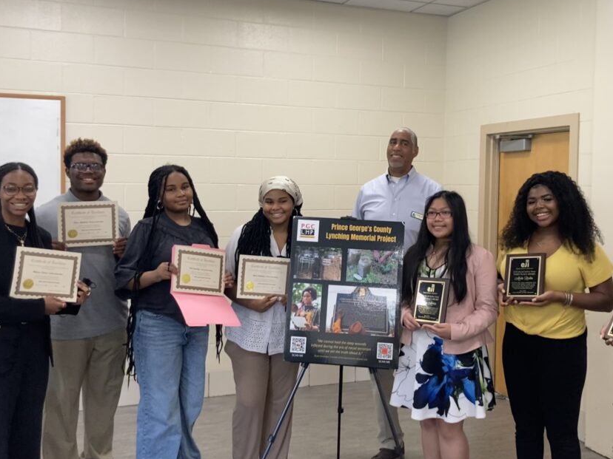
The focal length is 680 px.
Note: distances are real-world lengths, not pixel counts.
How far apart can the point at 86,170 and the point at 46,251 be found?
0.66 m

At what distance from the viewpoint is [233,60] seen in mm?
4997

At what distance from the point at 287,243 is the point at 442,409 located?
39.8 inches

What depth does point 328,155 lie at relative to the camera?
5.30 m

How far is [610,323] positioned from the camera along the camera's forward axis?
100 inches

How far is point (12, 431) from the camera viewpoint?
105 inches

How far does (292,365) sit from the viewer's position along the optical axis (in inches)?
128

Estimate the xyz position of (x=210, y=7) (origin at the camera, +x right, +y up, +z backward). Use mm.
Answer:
(-692, 1604, -4895)

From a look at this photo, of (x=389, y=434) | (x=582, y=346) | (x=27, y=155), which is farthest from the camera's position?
(x=27, y=155)

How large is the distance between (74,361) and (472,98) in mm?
3558

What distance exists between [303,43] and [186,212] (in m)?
2.48

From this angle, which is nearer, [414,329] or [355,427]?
[414,329]

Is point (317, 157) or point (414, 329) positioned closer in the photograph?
point (414, 329)

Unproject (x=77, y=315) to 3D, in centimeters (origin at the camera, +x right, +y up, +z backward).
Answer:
(-106, -40, -317)

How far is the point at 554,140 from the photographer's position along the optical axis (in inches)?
178

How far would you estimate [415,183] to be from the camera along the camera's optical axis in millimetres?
3919

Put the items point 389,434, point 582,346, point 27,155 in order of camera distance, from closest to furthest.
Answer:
point 582,346 < point 389,434 < point 27,155

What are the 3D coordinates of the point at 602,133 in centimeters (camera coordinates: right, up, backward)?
(174, 57, -394)

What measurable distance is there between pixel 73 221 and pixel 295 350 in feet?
3.74

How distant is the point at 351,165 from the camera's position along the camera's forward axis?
5355 millimetres

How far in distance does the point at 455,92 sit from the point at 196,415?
11.4ft

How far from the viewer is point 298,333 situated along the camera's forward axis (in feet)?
9.65

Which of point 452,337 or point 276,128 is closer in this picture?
point 452,337
